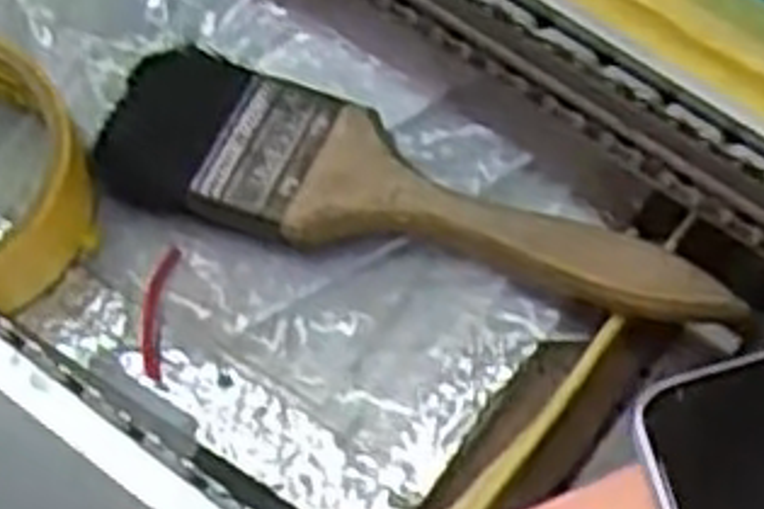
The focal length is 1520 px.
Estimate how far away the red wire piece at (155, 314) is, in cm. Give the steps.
Opposite edges: (170, 246), (148, 377)
Actual size ≈ 4.0 cm
Size in pixels = √((170 - 148)² + (377 - 246)²) = 133 px
Depth = focal length × actual size / size in pixels = 1520 × 4.0 / 133 = 45.7 cm
